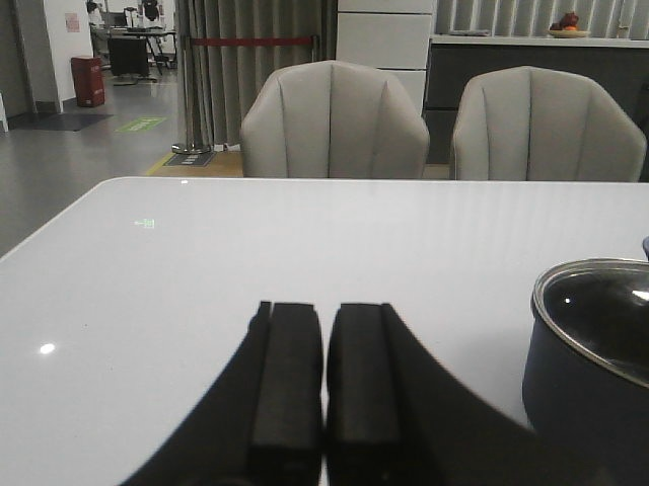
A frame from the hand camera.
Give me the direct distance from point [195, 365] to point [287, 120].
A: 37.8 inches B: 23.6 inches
A
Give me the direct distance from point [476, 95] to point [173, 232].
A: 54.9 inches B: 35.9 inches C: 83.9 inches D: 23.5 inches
B
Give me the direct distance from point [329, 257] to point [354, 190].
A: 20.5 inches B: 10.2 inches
B
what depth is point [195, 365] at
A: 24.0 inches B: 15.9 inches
B
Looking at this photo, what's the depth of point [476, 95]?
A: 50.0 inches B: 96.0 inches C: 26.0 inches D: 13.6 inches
A
